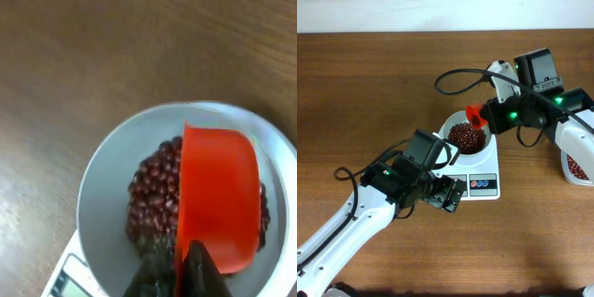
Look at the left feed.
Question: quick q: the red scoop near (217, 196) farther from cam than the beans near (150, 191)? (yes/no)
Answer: no

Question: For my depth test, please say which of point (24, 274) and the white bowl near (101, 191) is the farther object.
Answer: point (24, 274)

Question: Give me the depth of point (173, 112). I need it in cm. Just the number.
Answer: 19.6

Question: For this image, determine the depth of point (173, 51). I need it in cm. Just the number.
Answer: 29.0

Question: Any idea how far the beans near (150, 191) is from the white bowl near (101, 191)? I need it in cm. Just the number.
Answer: 3.2

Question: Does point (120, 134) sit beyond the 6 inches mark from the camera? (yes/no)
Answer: yes

